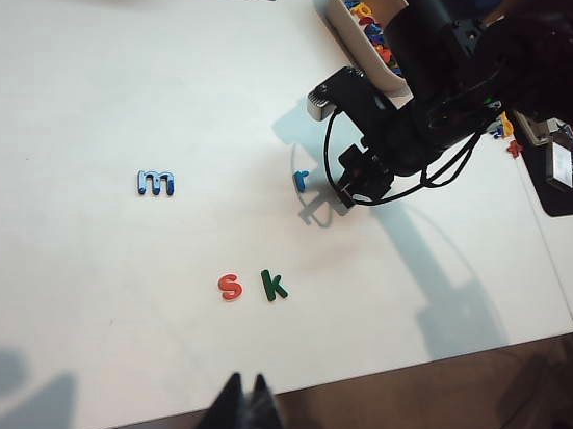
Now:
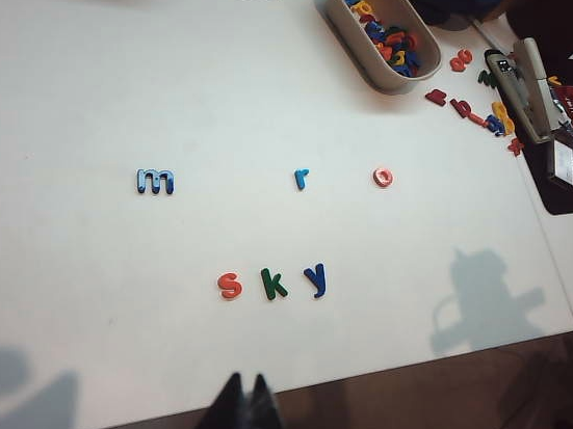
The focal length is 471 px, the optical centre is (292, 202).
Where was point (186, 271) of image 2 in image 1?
[186, 272]
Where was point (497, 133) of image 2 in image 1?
[496, 135]
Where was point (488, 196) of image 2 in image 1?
[487, 198]
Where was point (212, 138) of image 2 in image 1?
[212, 140]
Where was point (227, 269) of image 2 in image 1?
[227, 270]
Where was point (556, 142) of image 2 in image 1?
[555, 145]
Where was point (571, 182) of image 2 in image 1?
[569, 184]
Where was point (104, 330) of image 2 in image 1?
[104, 331]
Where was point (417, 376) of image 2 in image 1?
[416, 377]
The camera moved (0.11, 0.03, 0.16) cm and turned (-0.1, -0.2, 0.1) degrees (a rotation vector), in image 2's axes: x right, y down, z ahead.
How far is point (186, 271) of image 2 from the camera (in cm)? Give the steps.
Same point in image 1: (186, 272)
Lens distortion: small
Corrected for the turn = (186, 272) rotated by (0.1, 0.2, -0.1) degrees = (188, 271)
Shift in x = 188 − 186 = 2 px, too small to triangulate
Estimated depth ≈ 44.9 cm
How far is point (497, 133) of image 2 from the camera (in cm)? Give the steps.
Same point in image 1: (496, 135)
Lens distortion: small
Corrected for the turn = (496, 135) rotated by (0.1, 0.2, -0.1) degrees = (498, 134)
Shift in x = 498 − 497 = 1 px, too small to triangulate
Estimated depth ≈ 71.0 cm
